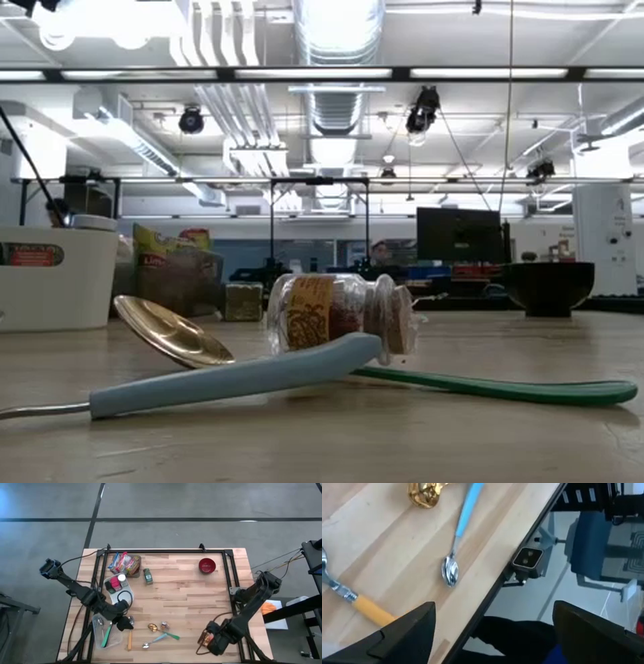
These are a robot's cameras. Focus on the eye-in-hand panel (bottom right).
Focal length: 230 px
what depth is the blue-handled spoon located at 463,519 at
30.5 cm.

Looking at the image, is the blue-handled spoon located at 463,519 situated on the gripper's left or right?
Left.

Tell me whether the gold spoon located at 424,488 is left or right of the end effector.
Left.

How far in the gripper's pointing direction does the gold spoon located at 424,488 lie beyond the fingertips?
16.1 cm.

